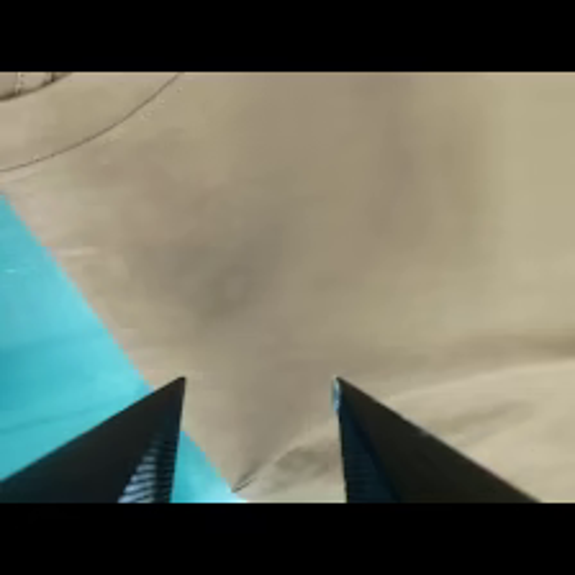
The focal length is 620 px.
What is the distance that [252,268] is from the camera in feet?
0.75

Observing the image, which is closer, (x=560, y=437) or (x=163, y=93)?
(x=163, y=93)

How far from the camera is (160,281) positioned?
228 mm

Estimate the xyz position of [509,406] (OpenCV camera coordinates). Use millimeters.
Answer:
(105, 47, 267)

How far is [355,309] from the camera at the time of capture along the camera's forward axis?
240 mm

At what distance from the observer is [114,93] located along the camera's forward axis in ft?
0.65

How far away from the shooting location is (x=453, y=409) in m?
0.26

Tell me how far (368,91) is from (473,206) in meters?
0.06

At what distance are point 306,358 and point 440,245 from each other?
68 millimetres

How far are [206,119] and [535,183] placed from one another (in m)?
0.12

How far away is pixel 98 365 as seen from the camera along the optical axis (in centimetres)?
24.2

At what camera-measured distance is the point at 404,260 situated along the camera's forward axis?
9.19 inches

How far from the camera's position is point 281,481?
0.890 feet

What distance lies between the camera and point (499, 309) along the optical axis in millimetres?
246

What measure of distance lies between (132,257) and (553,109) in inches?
6.20

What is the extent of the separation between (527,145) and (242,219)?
0.344 ft

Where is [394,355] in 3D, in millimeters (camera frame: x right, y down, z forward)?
(51, 24, 251)

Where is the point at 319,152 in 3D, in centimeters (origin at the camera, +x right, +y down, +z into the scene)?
(1.8, -5.0, 21.3)
